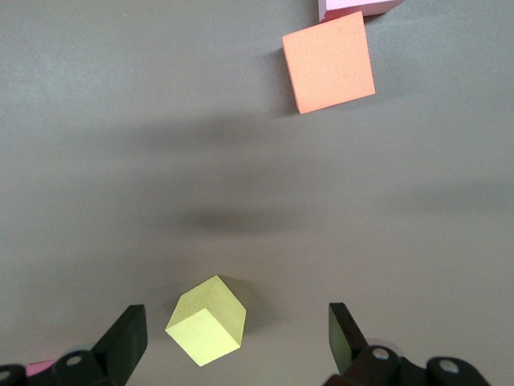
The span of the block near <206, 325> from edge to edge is 0.08 meters.
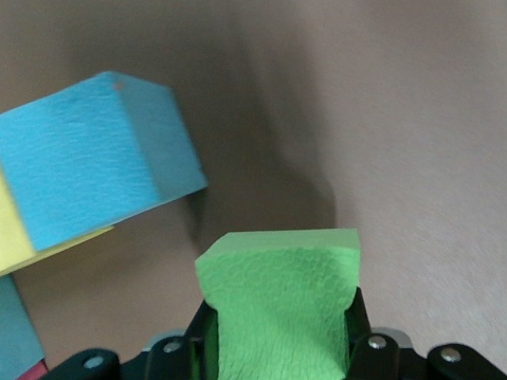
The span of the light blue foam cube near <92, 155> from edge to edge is 0.06 meters.
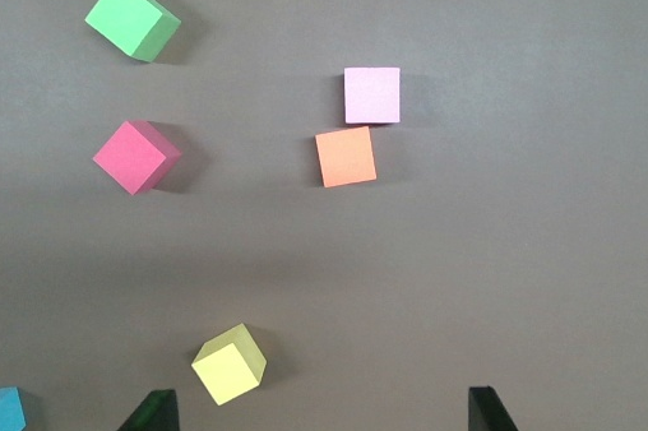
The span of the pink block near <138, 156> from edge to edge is 0.07 meters.
